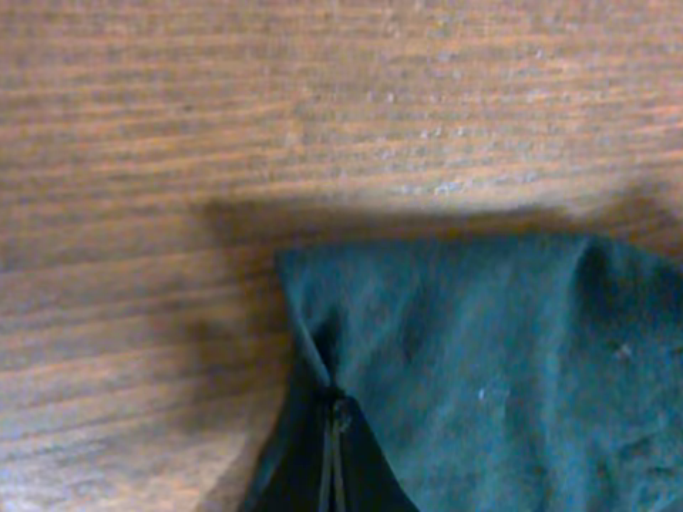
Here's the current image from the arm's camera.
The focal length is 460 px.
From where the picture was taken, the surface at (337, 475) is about 64 mm away.
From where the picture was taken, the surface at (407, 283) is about 100 mm away.
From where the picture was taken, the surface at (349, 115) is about 96 mm away.
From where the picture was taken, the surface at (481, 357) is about 108 mm away.
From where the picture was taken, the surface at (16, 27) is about 76 mm away.
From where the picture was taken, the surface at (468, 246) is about 105 mm away.
